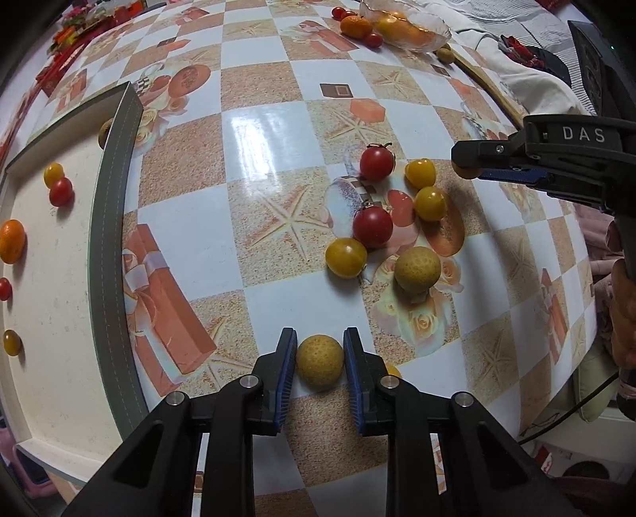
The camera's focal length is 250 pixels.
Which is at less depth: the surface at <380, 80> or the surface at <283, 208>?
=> The surface at <283, 208>
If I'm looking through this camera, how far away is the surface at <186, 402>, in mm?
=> Approximately 64 millimeters
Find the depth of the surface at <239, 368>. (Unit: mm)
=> Approximately 120 millimeters
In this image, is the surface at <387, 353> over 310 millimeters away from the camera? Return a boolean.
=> False
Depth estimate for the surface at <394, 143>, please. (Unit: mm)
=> Approximately 160 millimeters
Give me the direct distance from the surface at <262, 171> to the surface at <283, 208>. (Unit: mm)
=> Approximately 29 millimeters
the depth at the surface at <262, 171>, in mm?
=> Approximately 140 millimeters
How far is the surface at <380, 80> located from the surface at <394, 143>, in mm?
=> Approximately 83 millimeters
